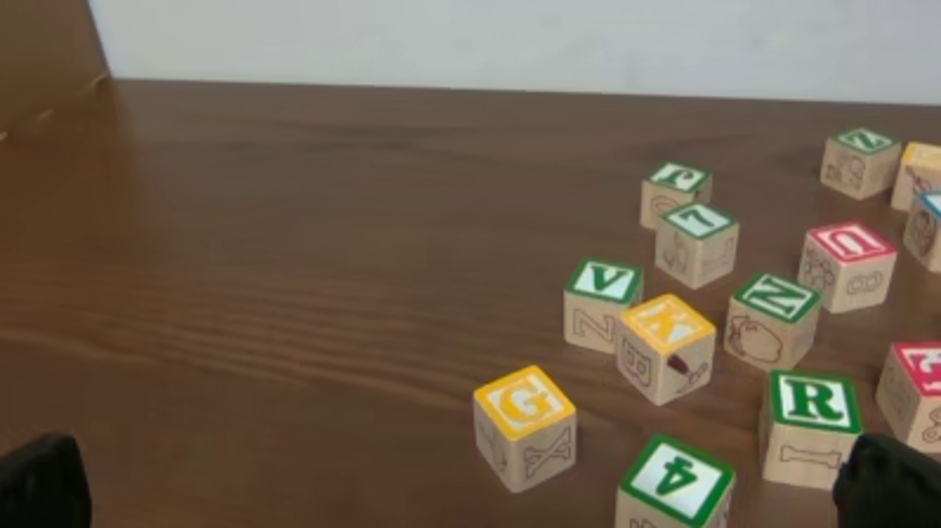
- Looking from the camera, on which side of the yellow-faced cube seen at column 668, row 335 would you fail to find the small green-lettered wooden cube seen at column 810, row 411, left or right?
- Left
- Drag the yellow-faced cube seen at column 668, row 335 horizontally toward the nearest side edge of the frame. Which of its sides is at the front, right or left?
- Right
